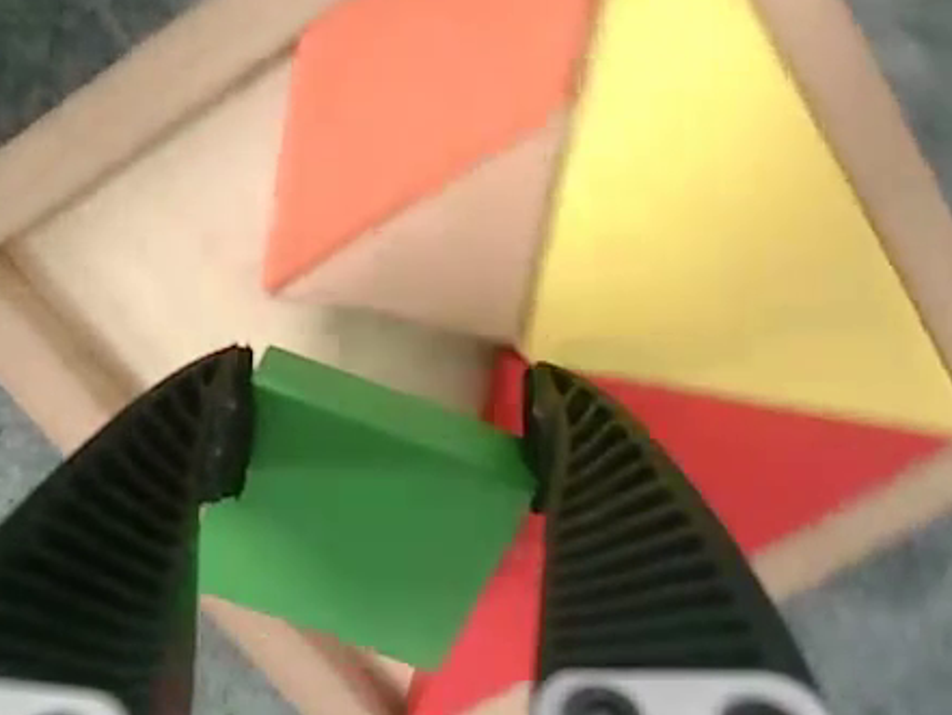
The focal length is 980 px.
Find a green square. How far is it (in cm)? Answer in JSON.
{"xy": [370, 523], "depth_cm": 12.4}
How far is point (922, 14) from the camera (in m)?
0.133
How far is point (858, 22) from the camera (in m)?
0.133
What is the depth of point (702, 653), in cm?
8.0
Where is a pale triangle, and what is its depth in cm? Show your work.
Pixel: (452, 262)
Opposite edges: (420, 201), (506, 340)
Size in pixels = √((506 − 420)² + (340 − 201)²) = 163 px
Real size ≈ 2.4 cm
Distance = focal length × real size ÷ size in pixels = 980 × 2.4 ÷ 163 = 14.4 cm
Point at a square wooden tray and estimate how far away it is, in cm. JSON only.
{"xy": [93, 253], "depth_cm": 13.9}
